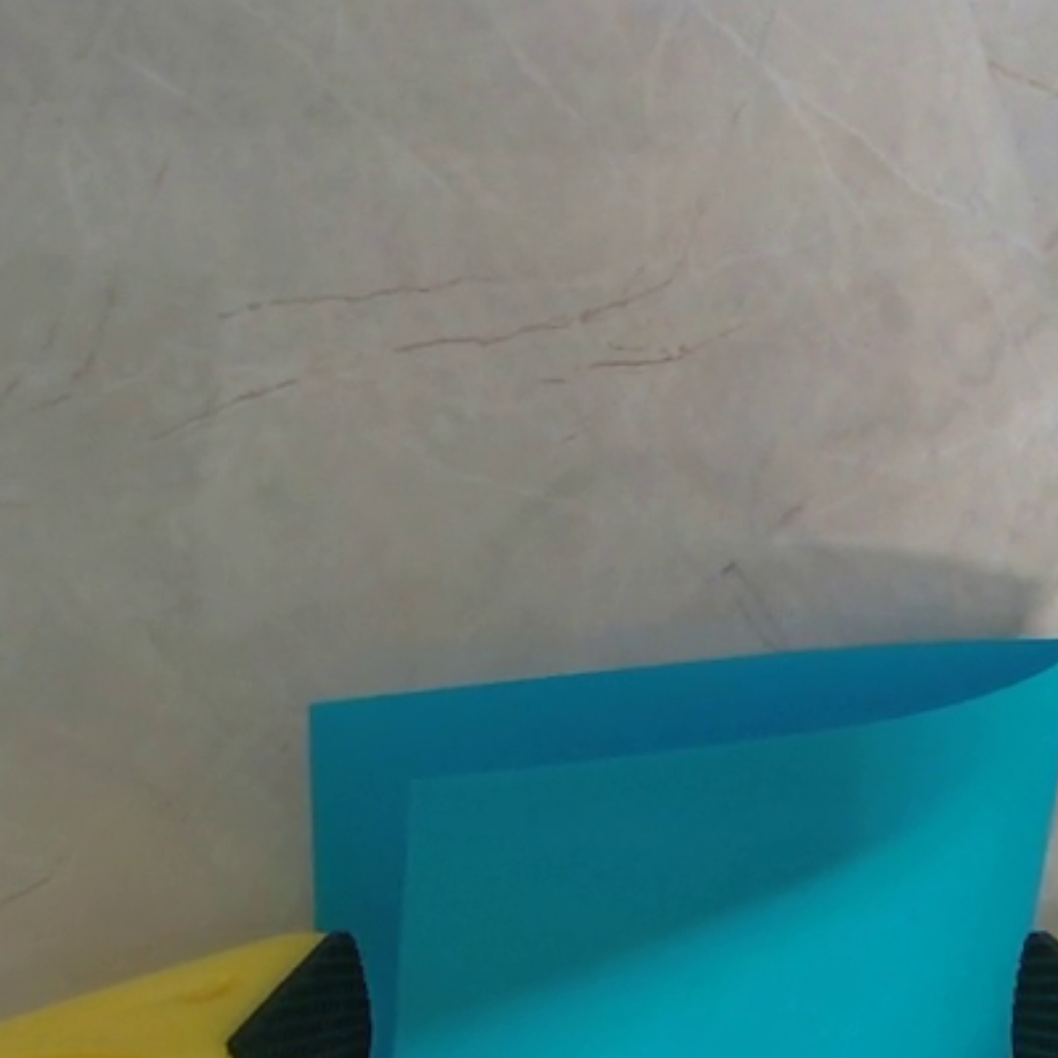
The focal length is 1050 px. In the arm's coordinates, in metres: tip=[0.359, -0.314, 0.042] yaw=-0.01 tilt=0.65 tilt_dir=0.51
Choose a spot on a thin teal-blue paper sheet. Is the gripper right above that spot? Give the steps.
Thin teal-blue paper sheet: at (696, 961)
Spot straight below the gripper: (589, 909)
Error right in the picture ≈ 0.014 m
Error up in the picture ≈ -0.009 m
Picture right, in the arm's axes = (cos(yaw), sin(yaw)) = (cos(-0.01), sin(-0.01)) = (1.000, -0.010)
Picture up, in the arm's axes = (-sin(yaw), cos(yaw)) = (0.010, 1.000)
Move = error right * picture right + error up * picture up = 0.014 * (1.000, -0.010) + (-0.009) * (0.010, 1.000) = (0.014, -0.009) m
Goal = tip + move = (0.359, -0.314) + (0.014, -0.009) = (0.373, -0.323) m
Length of the move = sqrt(0.014^2 + (-0.009)^2) = 0.017 m
Lined up (within 0.02 m)? 0.017 < 0.02, so yes
